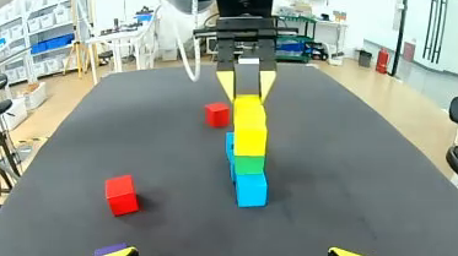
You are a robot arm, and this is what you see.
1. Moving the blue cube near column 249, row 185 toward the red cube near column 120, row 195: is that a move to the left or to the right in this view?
left
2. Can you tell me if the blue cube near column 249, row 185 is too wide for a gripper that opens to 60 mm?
no
